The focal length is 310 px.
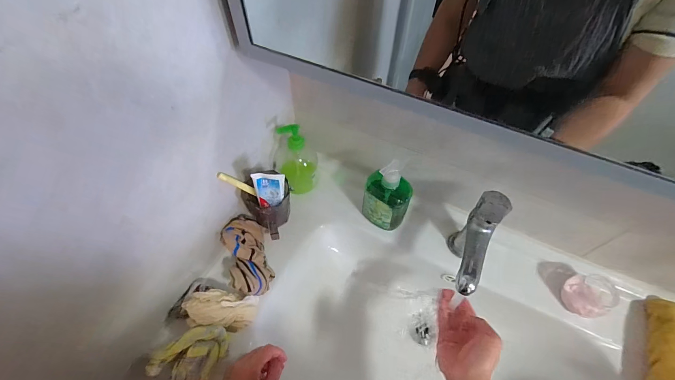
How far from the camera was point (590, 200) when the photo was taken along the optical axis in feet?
1.545

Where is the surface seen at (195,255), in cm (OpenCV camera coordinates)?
(-23.1, 10.6, 50.4)

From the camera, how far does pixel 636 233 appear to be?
46.1 cm

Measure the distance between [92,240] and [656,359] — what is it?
2.606ft

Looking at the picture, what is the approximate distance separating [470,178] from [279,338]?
46.4 cm

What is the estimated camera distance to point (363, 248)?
66.5 cm

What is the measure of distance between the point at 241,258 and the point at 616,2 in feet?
2.307

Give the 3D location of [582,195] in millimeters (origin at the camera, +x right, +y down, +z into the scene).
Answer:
(376, 9, 475)

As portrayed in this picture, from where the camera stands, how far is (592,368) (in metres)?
0.481

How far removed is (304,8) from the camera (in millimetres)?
524

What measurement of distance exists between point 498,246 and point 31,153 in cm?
65.0

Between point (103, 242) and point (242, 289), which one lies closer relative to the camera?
point (103, 242)

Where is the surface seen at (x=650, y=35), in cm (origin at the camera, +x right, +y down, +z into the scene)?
(48.0, -23.7, 47.4)

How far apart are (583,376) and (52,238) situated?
2.364 feet

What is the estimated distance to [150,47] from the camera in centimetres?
30.9

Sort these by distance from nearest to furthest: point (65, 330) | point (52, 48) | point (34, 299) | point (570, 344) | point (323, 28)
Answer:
point (52, 48), point (34, 299), point (65, 330), point (570, 344), point (323, 28)

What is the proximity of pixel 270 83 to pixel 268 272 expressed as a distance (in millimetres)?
321

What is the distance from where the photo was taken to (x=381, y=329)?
2.050ft

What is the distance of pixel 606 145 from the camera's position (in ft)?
4.510

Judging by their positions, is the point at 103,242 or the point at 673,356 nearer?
the point at 103,242

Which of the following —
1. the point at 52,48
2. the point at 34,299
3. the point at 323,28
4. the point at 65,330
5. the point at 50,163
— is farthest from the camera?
the point at 323,28

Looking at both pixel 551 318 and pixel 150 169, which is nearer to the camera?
pixel 150 169

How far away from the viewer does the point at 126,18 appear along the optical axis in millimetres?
279
